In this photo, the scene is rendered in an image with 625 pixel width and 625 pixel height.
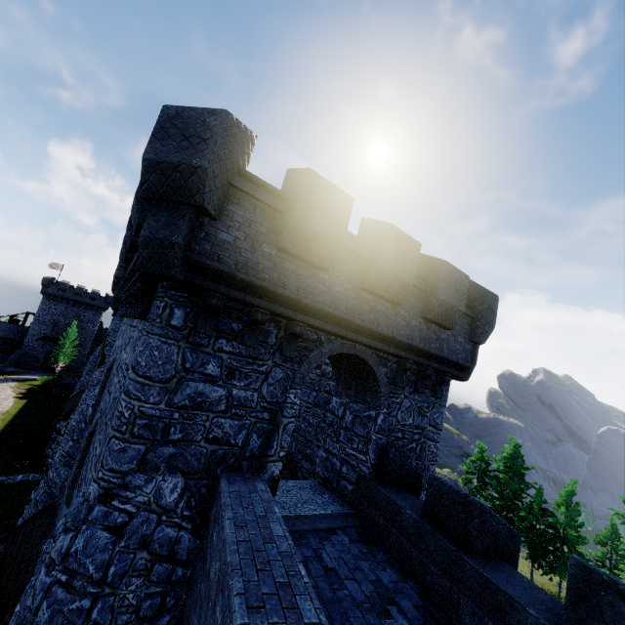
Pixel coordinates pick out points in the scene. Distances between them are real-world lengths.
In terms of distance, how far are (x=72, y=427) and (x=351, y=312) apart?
11.8 m

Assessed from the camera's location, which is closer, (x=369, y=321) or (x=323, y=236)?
(x=323, y=236)

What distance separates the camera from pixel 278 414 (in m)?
7.26

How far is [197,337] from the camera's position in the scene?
20.6 ft

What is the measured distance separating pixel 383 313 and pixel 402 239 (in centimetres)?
202

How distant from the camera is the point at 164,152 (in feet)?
18.3

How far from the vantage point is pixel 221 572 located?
4.03 metres

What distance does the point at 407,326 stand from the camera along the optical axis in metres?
9.05

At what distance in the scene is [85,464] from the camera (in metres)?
7.64

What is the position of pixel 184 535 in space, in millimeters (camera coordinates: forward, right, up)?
(5828, -2395, -4162)

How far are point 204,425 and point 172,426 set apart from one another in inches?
24.1

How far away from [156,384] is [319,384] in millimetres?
9166

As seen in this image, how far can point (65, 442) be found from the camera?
11.8m

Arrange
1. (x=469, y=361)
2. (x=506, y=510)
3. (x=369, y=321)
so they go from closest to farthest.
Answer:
(x=369, y=321)
(x=469, y=361)
(x=506, y=510)

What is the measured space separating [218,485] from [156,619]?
7.15ft

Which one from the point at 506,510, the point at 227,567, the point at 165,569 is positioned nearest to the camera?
the point at 227,567

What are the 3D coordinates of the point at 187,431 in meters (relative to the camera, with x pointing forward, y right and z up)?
(6.16, -2.45, -2.34)

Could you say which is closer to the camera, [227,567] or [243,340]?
[227,567]

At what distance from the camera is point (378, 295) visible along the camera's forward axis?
8.13 m

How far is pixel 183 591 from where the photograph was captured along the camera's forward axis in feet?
19.2

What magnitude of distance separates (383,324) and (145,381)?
579 centimetres

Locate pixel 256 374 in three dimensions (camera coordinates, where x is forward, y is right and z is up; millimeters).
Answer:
(6969, -1252, -1383)

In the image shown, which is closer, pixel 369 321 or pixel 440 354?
pixel 369 321
